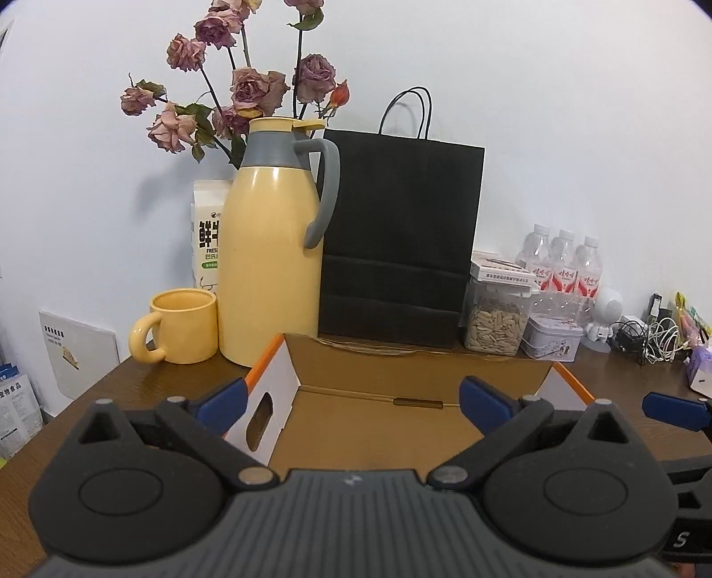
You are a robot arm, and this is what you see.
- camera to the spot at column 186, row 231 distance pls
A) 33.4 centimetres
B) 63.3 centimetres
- B)
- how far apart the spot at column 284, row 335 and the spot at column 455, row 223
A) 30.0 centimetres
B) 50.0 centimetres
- A)
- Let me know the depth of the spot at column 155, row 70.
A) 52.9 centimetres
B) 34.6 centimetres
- A)
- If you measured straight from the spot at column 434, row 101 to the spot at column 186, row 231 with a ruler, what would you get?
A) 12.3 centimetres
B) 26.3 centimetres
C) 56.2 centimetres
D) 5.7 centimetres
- C)
